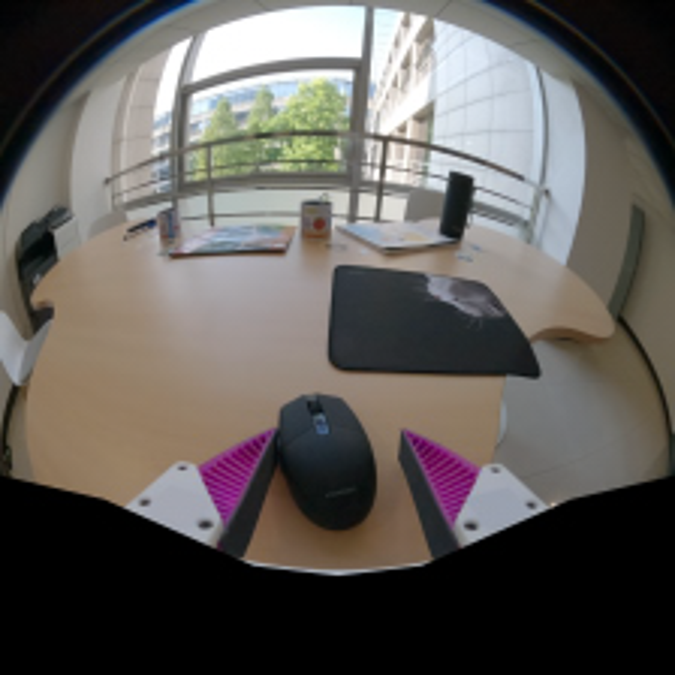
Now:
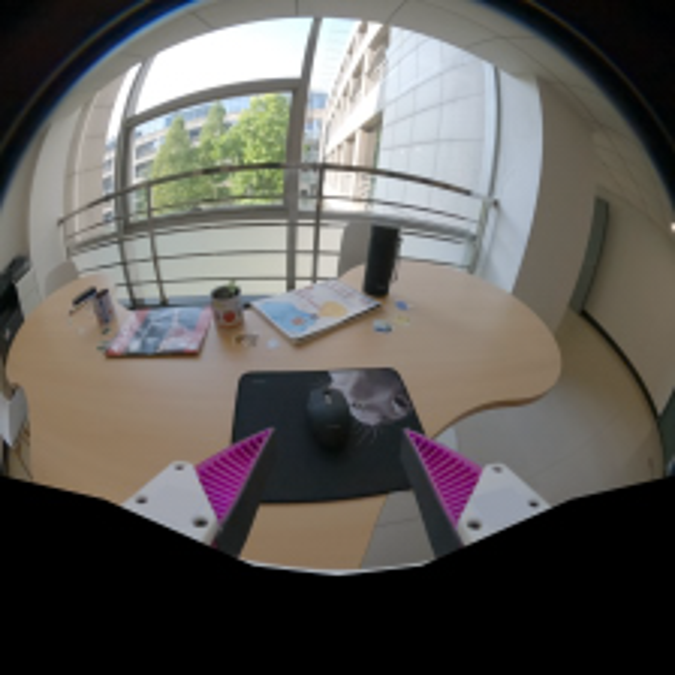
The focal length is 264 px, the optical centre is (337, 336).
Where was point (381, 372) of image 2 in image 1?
[471, 283]
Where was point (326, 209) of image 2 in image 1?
[389, 179]
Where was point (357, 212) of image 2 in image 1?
[418, 186]
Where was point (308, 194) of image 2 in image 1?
[372, 163]
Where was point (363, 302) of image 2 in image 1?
[441, 237]
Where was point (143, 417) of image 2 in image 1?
[215, 294]
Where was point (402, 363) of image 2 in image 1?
[488, 281]
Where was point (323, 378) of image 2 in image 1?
[421, 278]
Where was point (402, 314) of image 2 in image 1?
[476, 253]
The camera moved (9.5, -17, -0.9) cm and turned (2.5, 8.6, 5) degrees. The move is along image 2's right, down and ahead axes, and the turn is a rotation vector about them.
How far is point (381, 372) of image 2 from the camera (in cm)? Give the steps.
In image 1: (471, 283)
Lens distortion: too large to triangulate
Estimated depth: about 50.0 cm
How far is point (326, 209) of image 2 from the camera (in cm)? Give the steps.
In image 1: (389, 179)
Lens distortion: too large to triangulate
Estimated depth: about 171.8 cm
